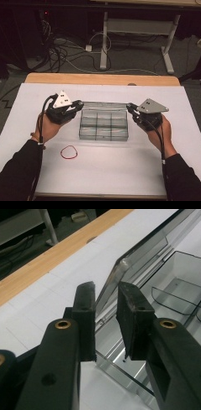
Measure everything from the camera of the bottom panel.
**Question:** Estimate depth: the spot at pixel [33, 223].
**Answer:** 1555 mm

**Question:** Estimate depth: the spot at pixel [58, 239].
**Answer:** 1831 mm

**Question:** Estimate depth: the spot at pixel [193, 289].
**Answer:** 257 mm

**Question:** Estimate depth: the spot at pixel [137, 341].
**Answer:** 87 mm

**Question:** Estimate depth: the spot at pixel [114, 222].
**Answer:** 474 mm

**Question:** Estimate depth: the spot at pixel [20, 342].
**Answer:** 241 mm

